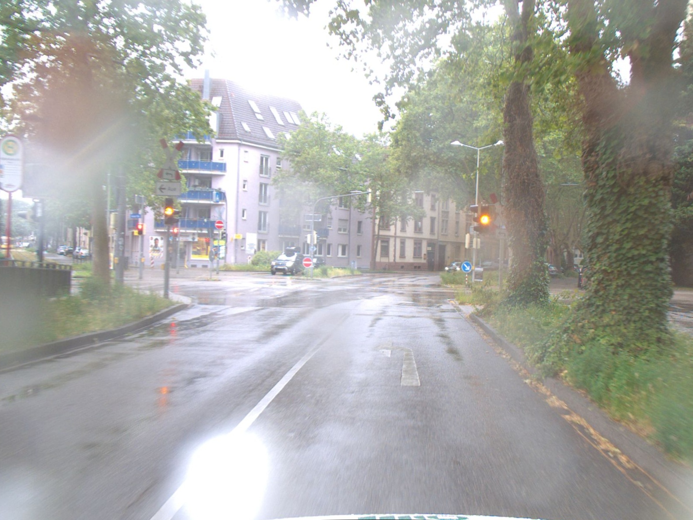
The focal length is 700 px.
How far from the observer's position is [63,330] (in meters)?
12.0

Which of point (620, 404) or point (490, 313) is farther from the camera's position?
point (490, 313)

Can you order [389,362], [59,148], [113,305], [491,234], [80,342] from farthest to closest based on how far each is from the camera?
[59,148]
[491,234]
[113,305]
[80,342]
[389,362]

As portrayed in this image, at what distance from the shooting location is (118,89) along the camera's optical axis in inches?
748

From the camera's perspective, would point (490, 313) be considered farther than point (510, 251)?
No

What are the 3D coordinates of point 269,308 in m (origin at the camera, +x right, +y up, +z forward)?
(-4.91, -2.96, 45.03)

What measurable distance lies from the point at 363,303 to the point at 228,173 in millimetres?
49336

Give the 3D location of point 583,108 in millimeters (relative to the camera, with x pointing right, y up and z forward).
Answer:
(3265, 1999, 9518)

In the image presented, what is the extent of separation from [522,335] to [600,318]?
336 centimetres

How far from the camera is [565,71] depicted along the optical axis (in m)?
8.39

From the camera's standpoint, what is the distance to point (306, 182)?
7762cm

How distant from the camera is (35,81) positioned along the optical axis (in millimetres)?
15774

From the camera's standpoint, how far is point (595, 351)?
7430 mm

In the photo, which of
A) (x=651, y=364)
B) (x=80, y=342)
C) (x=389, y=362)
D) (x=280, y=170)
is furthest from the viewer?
(x=280, y=170)

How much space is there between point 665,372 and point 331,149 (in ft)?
214

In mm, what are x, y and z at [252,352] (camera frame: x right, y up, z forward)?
(-1535, -1442, 11546)

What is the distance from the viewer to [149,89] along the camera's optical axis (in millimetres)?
19732

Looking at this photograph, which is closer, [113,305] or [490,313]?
[113,305]

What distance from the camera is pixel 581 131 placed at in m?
9.56

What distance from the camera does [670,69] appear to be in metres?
8.31

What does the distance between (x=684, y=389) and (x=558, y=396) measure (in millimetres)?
2736

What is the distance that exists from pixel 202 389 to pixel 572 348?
4.64 m

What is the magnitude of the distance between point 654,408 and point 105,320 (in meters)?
11.5
